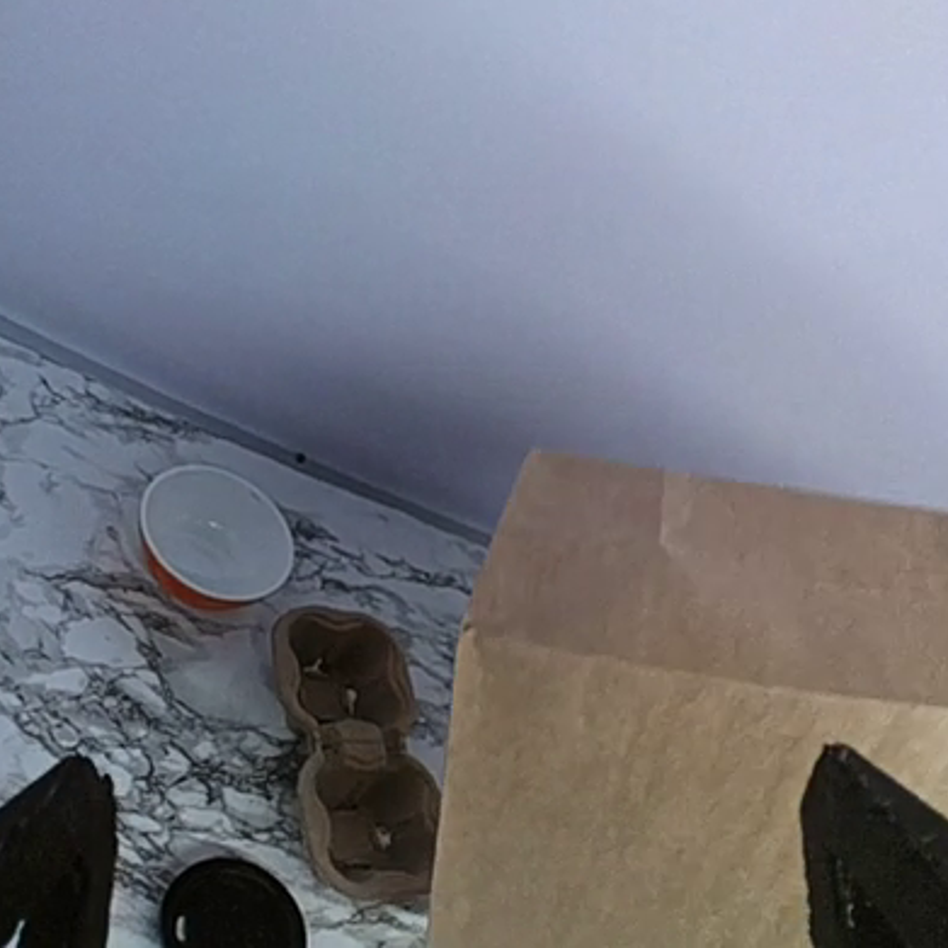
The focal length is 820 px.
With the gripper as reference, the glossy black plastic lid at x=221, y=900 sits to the left.
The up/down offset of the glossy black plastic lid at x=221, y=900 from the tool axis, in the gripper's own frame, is 35.4 cm down.
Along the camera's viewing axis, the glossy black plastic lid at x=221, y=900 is 40.0 cm out.
